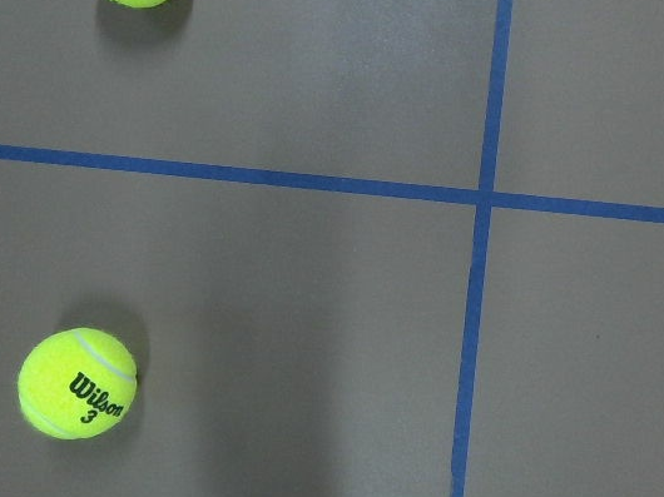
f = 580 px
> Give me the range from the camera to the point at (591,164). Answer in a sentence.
The range from the camera to the point at (591,164) is 38.7 centimetres.
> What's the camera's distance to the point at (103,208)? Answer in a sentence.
In this image, the depth of the point at (103,208) is roughly 40.6 centimetres.
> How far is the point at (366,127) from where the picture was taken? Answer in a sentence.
In this image, the depth of the point at (366,127) is roughly 39.7 centimetres.
